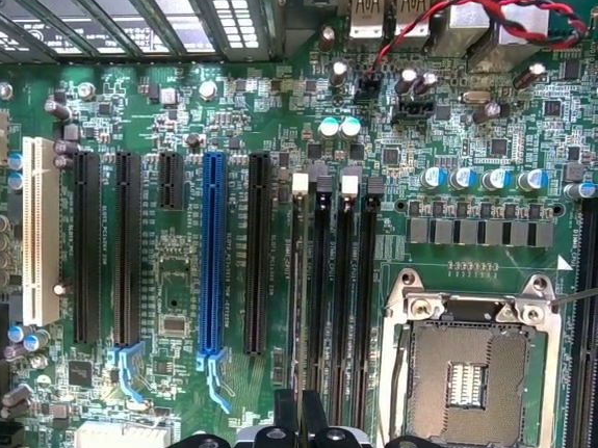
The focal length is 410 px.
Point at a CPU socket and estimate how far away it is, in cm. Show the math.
Position in the image: (469, 378)
Endpoints: (381, 356), (559, 369)
Span in the image = √((559 - 381)² + (369 - 356)²) = 178 px
Real span ≈ 7.8 cm
Distance = focal length × real span / span in the image = 410 × 7.8 / 178 = 18.0 cm
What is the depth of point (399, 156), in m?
0.182
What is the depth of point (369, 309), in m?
0.185
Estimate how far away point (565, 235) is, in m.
0.177
